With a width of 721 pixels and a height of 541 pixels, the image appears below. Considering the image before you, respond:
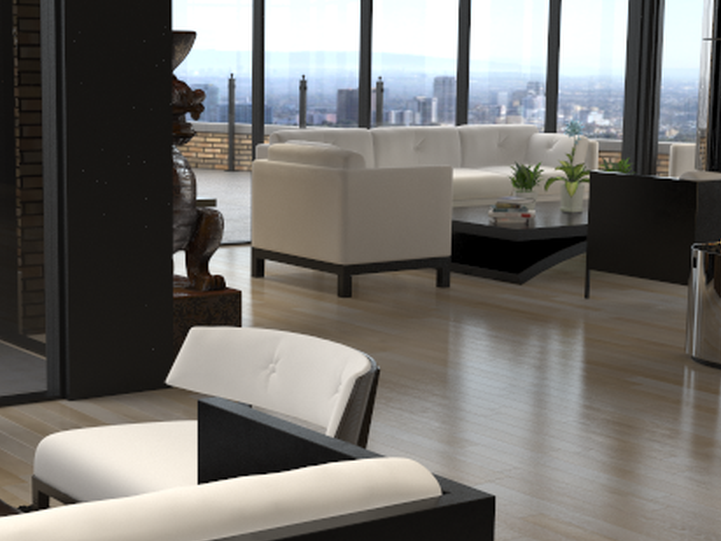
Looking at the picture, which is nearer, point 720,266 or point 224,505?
point 224,505

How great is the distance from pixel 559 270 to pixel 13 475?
5792 millimetres

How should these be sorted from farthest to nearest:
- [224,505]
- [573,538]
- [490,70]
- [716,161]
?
[490,70] > [716,161] > [573,538] > [224,505]

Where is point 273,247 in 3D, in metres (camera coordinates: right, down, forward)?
(-0.54, -0.14, 9.54)

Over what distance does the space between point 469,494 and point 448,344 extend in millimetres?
5277

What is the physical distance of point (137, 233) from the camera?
6.33 metres

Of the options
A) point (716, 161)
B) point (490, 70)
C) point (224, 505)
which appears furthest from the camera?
point (490, 70)

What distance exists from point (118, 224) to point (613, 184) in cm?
359

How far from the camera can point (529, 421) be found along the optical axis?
6.06 metres

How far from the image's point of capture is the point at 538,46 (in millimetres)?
13019

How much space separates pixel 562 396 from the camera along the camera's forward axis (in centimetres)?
651

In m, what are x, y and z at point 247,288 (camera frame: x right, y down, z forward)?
(-0.69, 0.11, 9.33)

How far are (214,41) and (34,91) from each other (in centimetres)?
515

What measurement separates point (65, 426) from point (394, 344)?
2.22 m

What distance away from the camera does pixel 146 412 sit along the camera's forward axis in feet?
19.9

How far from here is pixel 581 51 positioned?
1333cm

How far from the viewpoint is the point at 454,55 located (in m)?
12.5

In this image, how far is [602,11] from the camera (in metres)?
13.4

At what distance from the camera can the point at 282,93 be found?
1155 centimetres

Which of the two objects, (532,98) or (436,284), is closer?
(436,284)

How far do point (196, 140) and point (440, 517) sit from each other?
904cm

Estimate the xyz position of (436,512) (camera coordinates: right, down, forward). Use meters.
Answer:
(0.11, 0.36, 2.29)

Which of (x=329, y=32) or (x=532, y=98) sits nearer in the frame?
(x=329, y=32)
